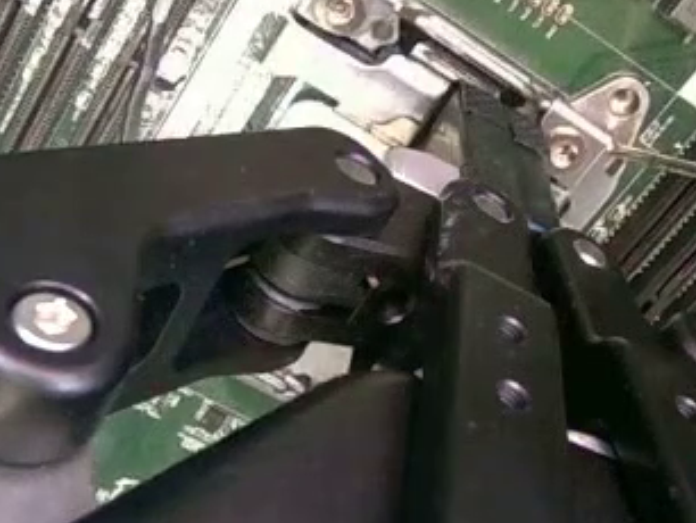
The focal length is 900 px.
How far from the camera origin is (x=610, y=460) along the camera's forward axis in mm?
95

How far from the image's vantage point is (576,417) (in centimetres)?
10.6

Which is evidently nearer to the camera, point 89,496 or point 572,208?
point 89,496

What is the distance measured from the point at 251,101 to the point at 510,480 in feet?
0.335

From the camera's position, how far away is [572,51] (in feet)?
0.504

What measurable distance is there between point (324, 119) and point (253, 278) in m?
0.052

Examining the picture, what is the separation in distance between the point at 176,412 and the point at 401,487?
129 mm

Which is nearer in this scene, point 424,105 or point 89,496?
point 89,496

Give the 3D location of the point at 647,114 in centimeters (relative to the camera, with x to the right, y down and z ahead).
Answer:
(5.4, -2.7, 15.9)

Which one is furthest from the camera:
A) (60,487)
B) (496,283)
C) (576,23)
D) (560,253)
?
(576,23)

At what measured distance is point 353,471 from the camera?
7.8cm

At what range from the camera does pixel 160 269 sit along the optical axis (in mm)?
91

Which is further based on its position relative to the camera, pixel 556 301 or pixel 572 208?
pixel 572 208

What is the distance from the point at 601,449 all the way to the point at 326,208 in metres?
0.041

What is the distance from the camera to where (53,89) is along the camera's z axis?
0.528ft

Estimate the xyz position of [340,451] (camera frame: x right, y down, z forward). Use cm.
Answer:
(-0.1, 1.6, 8.0)

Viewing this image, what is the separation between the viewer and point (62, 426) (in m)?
0.072

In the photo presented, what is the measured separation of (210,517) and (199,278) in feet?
0.121

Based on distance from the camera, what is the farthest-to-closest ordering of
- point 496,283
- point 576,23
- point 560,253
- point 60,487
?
point 576,23
point 560,253
point 496,283
point 60,487

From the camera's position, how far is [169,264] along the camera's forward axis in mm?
93

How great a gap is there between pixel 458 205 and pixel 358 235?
0.68 inches

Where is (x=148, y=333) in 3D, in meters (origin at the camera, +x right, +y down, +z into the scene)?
(-0.021, 0.008, 0.101)

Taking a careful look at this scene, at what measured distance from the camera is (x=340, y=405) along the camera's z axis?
0.085 m
